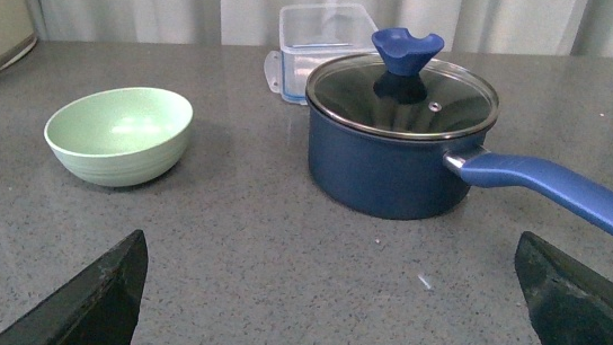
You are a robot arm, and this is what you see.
[request] left or right of the gripper, the bowl at x=121, y=136?
[reply] left
[request] How much reach is still needed along the approach axis to get level with the bowl at x=121, y=136? In centimetres, please.
[reply] 34.6
